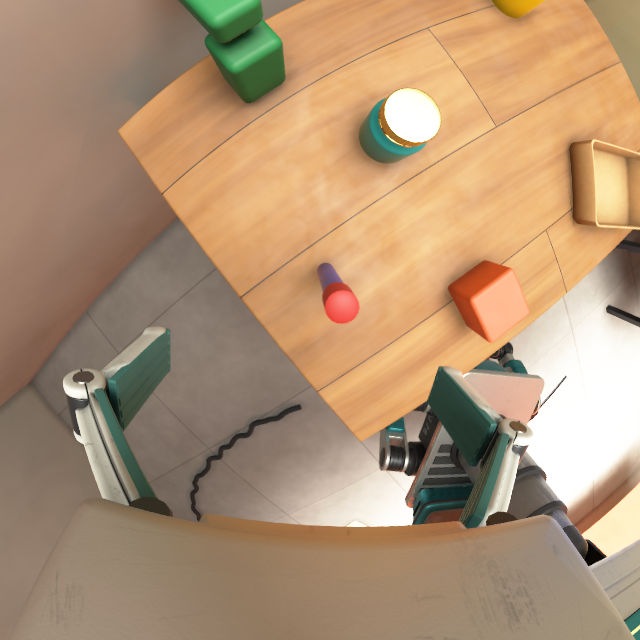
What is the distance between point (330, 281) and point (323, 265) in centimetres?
7.8

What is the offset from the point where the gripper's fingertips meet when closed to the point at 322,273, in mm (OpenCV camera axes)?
(10, -67, 119)

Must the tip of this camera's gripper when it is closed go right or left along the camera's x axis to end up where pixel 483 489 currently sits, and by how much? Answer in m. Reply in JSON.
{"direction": "right", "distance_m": 0.057}

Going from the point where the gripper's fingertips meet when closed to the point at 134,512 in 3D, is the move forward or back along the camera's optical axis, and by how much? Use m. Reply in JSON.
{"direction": "back", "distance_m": 0.129}

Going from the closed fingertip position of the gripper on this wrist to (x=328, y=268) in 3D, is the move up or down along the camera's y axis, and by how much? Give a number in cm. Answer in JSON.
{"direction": "up", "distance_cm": 7.3}

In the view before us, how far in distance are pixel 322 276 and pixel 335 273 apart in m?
0.01

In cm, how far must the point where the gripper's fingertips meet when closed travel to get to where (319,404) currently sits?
124.1

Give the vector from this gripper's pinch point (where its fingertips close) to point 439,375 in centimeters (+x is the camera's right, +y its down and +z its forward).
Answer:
(7.3, 0.4, 0.0)

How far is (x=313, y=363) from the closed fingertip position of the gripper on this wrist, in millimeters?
199

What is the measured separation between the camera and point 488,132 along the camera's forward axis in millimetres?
296

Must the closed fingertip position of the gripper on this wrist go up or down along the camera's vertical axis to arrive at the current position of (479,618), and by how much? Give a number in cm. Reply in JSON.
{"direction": "down", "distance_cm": 1.8}

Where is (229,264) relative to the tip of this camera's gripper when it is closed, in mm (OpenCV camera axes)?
(-86, -83, 158)

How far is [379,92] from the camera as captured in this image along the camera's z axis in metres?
0.28

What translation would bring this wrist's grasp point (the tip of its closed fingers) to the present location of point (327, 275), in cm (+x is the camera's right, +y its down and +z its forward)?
(1.4, -6.2, 9.9)

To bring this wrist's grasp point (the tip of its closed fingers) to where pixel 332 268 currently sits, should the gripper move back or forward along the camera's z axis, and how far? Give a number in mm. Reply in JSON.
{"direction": "forward", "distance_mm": 133}

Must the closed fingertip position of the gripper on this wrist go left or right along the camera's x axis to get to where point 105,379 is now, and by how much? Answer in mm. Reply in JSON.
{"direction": "left", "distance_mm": 75}

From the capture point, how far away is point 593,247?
34.5cm

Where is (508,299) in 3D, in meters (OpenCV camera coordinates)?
(0.190, -0.021, 0.295)

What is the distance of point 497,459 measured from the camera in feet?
0.32

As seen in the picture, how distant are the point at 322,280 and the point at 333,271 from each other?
0.067ft
